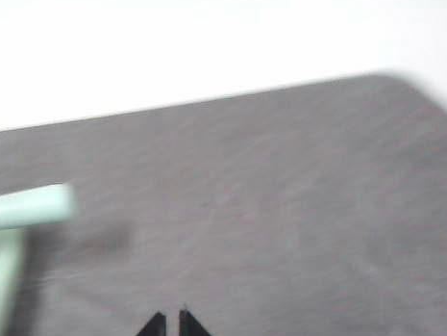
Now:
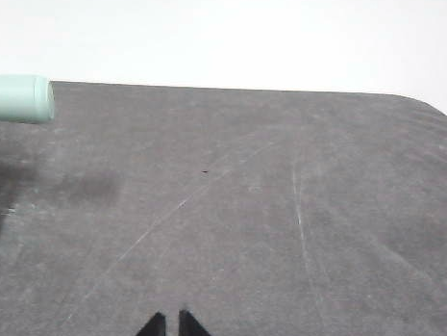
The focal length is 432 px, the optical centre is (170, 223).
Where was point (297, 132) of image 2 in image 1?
[284, 141]
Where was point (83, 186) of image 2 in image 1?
[101, 240]
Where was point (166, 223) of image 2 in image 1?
[176, 267]
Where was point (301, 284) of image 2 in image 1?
[293, 311]
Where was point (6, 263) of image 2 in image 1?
[53, 329]
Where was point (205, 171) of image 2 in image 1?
[205, 204]
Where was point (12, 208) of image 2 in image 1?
[44, 277]
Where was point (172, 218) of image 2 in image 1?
[180, 260]
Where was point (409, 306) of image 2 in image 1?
[384, 318]
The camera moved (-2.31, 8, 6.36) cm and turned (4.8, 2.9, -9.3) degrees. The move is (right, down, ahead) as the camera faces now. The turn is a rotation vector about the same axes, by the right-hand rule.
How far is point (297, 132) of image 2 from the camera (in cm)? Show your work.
Same point in image 1: (284, 141)
Lens distortion: small
Without the rotation = (284, 141) rotated by (-4.8, -2.9, 9.3) degrees = (268, 196)
Shift in y = 196 − 132 = 64 px
Pixels from centre = 196 − 223 = -27 px
Depth = (focal length × move down − pixels from centre × move ahead) ÷ shift = (432 × 8 − (-27) × 6.36) ÷ 64 = (3456 − (-171.72)) ÷ 64 = 3627.72 ÷ 64 = 56.7 cm
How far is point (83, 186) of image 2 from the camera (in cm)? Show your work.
Same point in image 1: (101, 240)
Lens distortion: small
Without the rotation = (101, 240) rotated by (-4.8, -2.9, 9.3) degrees = (73, 263)
Shift in y = 263 − 186 = 77 px
Pixels from centre = 263 − 223 = 40 px
Depth = (focal length × move down − pixels from centre × move ahead) ÷ shift = (432 × 8 − 40 × 6.36) ÷ 77 = (3456 − 254.4) ÷ 77 = 3201.6 ÷ 77 = 41.6 cm
